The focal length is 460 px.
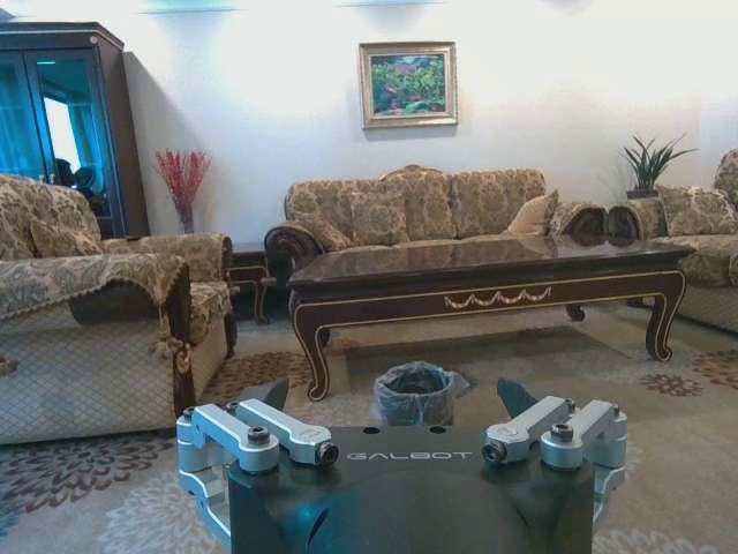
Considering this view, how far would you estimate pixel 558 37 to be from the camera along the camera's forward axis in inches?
147.31

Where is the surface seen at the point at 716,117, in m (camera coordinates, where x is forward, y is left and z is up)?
(3.820, -2.924, 1.410)

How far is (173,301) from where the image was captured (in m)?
1.588

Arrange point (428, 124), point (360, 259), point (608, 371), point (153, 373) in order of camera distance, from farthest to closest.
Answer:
point (428, 124), point (360, 259), point (608, 371), point (153, 373)

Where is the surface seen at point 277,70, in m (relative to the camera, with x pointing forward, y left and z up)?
(3.566, 0.741, 1.676)

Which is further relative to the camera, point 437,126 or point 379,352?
point 437,126

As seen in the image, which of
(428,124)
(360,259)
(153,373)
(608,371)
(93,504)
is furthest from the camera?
(428,124)

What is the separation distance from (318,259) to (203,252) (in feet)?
1.933

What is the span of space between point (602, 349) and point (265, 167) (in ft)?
9.099

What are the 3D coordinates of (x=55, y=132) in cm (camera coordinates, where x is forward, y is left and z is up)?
(317.3, 222.2, 106.7)

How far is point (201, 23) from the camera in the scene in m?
3.451

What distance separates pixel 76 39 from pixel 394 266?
277.3 centimetres

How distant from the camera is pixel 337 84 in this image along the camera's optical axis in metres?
3.629

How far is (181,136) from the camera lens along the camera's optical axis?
11.736 ft

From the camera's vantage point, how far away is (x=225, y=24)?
346.9 centimetres

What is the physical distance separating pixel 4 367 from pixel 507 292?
1755 millimetres

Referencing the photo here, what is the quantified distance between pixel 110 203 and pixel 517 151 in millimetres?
3233

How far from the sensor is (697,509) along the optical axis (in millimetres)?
1103

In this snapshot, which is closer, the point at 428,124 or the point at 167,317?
the point at 167,317

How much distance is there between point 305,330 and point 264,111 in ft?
8.023

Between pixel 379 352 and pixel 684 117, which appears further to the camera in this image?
pixel 684 117

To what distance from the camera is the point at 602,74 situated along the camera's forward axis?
382.9 cm

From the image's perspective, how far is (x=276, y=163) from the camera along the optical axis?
3685 mm
